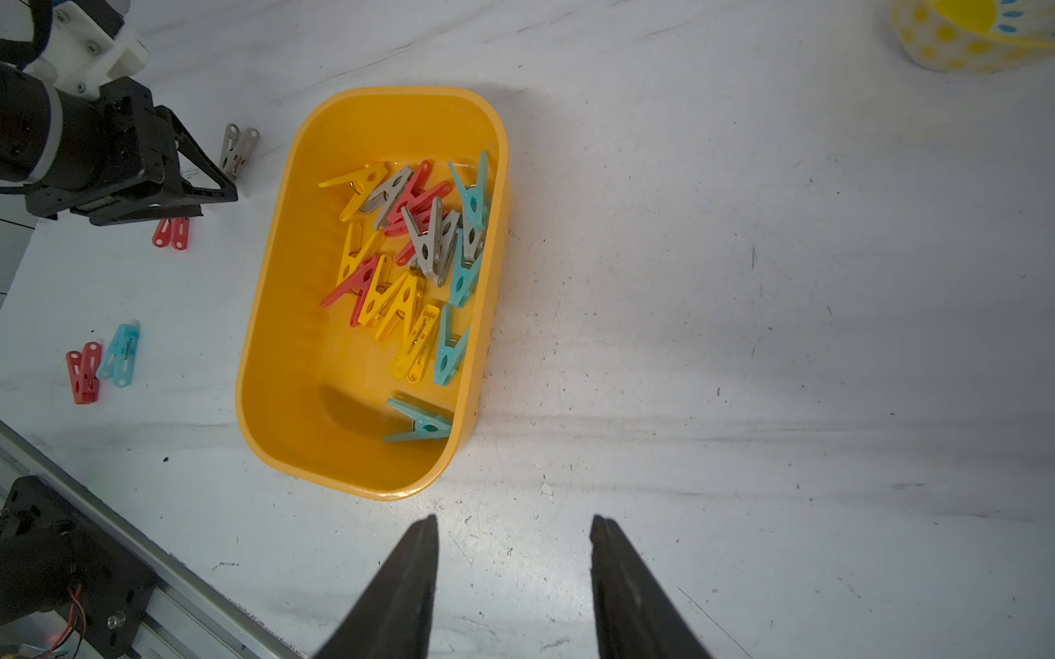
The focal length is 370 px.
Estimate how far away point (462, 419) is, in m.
0.210
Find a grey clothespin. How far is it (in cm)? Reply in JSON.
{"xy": [236, 147], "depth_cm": 36.5}
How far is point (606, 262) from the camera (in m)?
0.268
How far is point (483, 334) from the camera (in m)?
0.235
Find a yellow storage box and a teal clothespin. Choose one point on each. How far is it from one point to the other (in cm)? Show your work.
Yellow storage box: pixel (302, 398), depth ≈ 29.2 cm
Teal clothespin: pixel (120, 354), depth ≈ 35.7 cm
Difference across the image ≈ 21.7 cm
Depth difference = 35.7 - 29.2 = 6.5 cm
Total distance = √(difference across the image² + depth difference²) = √(21.7² + 6.5²) = 22.7 cm
